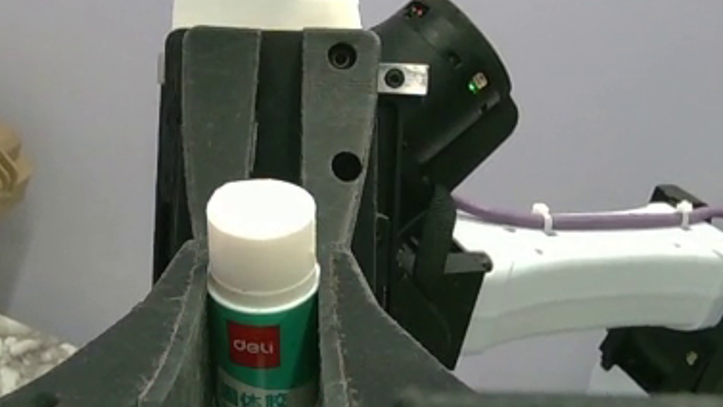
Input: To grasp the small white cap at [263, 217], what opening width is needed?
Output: 16 millimetres, roughly.
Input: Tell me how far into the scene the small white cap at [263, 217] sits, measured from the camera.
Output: Close to 113 millimetres.
